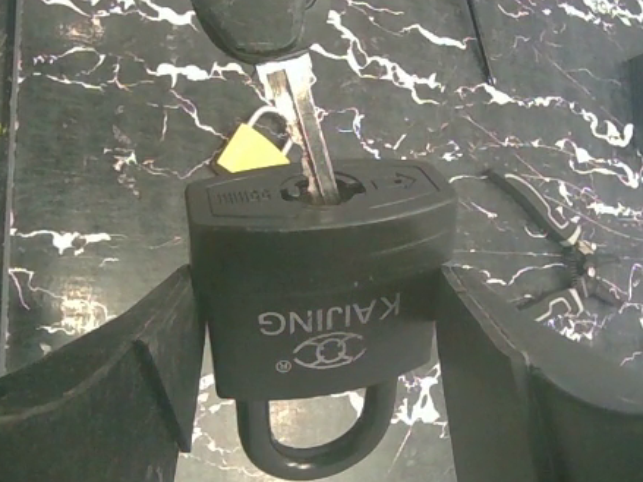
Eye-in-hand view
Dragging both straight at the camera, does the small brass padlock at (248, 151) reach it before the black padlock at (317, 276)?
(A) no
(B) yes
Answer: A
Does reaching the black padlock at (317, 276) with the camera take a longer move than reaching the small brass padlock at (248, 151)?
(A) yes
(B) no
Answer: B
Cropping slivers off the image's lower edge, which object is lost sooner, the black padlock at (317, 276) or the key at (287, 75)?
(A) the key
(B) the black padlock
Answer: B
